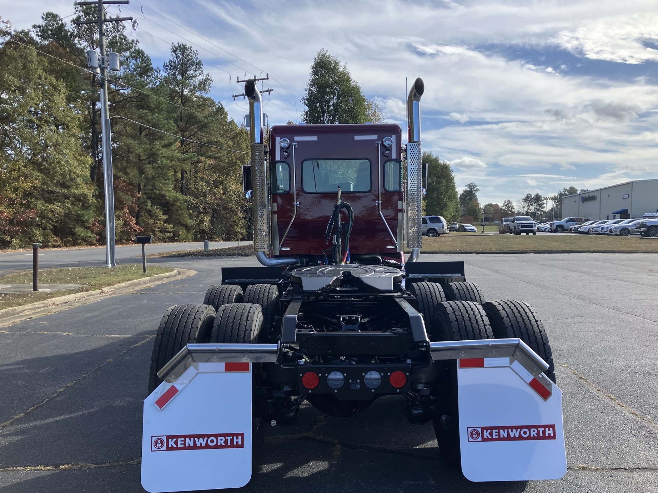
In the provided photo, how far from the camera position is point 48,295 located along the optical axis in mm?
10498

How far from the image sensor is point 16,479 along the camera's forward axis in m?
3.16

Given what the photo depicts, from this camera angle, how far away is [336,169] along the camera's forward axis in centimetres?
620

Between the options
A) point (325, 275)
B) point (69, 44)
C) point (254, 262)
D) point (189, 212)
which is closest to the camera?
point (325, 275)

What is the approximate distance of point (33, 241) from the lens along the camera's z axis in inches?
1293

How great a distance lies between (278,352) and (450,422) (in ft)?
3.87

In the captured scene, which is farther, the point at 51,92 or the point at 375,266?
the point at 51,92

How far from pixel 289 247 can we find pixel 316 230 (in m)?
0.42

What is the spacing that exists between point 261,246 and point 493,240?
27.8 m

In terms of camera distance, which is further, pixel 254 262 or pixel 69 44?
pixel 69 44

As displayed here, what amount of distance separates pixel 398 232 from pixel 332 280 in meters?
2.69

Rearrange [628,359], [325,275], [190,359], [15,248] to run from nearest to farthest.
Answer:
1. [190,359]
2. [325,275]
3. [628,359]
4. [15,248]

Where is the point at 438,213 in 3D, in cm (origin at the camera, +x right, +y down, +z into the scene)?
(1630, -485, 7287)

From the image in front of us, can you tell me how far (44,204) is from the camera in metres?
33.6

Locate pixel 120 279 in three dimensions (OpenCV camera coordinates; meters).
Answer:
(-5.62, 0.88, 13.34)

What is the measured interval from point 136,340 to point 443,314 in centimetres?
500

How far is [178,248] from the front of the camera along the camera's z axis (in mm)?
30250

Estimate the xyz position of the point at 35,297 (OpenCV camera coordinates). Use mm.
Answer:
(-6039, 1051, 10226)

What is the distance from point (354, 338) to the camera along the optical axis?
297 centimetres

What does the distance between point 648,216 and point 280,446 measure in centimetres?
5695

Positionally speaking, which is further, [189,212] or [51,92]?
[189,212]

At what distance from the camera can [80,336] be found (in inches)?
282

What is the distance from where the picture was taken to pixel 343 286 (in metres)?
4.04
